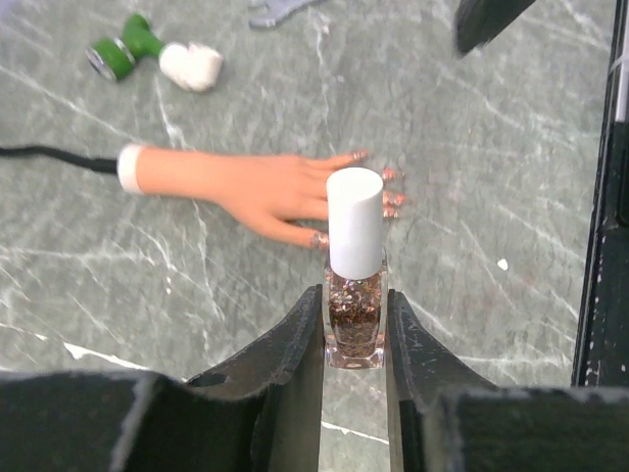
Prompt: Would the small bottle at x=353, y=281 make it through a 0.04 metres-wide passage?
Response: Yes.

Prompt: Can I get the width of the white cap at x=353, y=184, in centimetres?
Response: 1.5 centimetres.

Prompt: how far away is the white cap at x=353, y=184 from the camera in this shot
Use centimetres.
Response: 11.9 centimetres.

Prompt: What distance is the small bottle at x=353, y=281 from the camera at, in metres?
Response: 0.131 metres.

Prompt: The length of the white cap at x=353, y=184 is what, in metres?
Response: 0.032 metres.

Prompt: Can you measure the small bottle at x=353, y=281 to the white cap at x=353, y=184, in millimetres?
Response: 29 millimetres.

